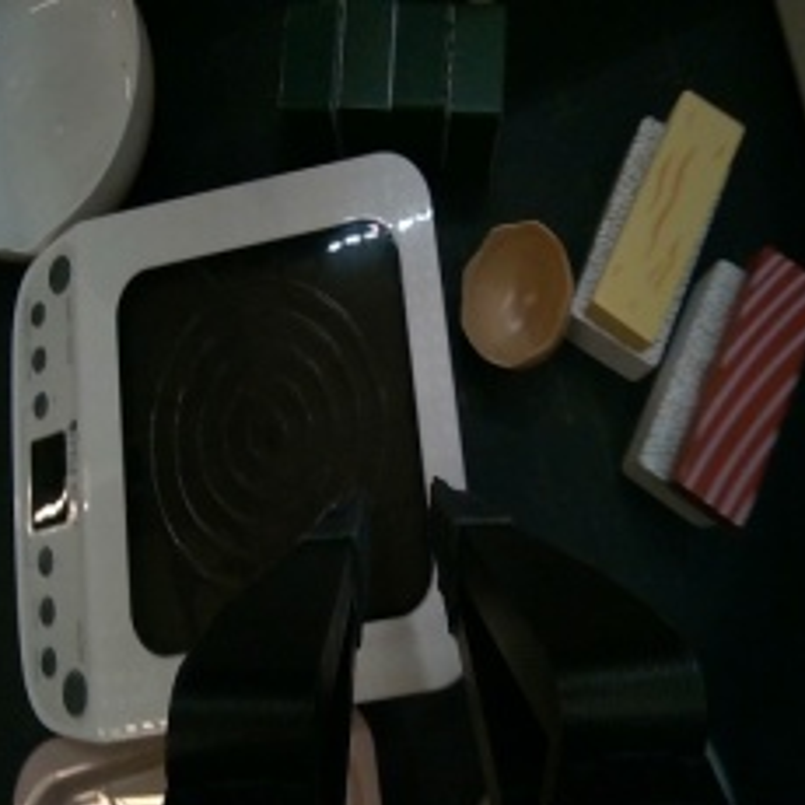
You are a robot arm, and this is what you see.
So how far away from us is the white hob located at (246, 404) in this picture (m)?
It's roughly 0.224 m from the lens.

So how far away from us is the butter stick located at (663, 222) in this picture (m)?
It's roughly 0.219 m from the lens.

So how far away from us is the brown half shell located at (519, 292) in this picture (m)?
It's roughly 0.236 m from the lens.

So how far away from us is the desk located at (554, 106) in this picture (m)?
It's roughly 0.265 m from the lens.

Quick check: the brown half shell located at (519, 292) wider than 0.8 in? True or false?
true

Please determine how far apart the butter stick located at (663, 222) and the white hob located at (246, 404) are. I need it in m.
About 0.177 m apart.

